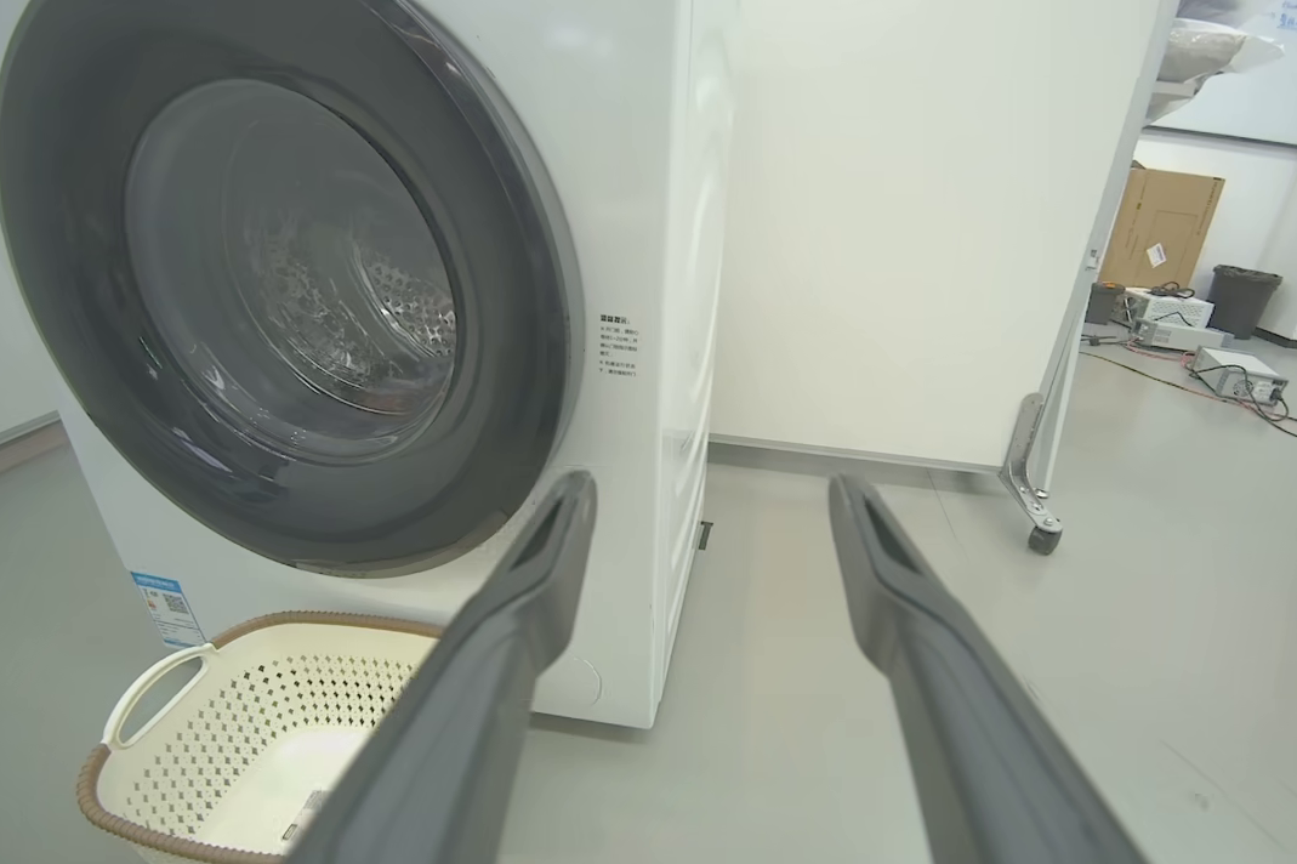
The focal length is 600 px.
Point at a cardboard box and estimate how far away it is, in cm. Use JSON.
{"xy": [1160, 228], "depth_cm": 230.8}
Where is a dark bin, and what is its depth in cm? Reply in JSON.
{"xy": [1243, 300], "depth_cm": 230.2}
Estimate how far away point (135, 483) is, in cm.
52.5
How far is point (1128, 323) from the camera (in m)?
2.327
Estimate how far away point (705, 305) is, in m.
0.604
